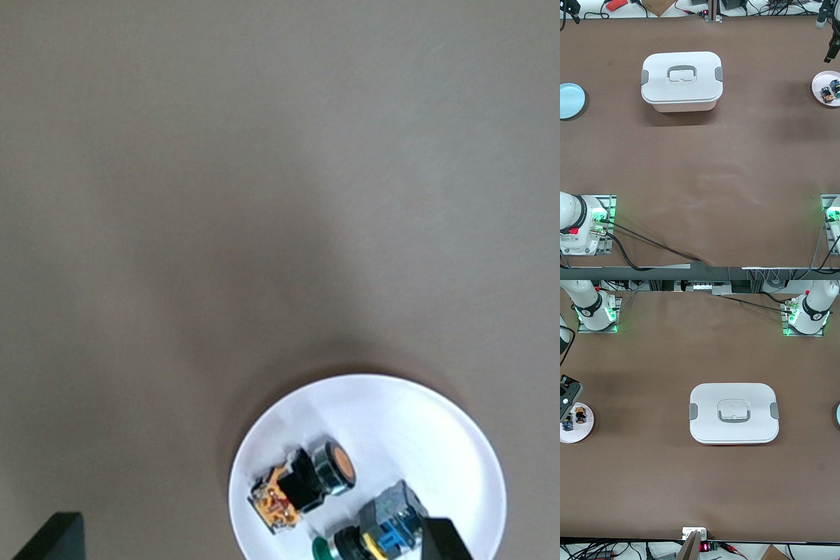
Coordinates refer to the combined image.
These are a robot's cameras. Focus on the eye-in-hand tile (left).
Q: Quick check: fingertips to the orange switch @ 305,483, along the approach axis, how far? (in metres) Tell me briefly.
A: Around 0.20 m to go.
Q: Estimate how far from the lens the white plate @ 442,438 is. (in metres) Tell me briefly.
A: Close to 0.38 m.
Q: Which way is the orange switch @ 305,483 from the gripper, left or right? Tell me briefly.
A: Easy: right.
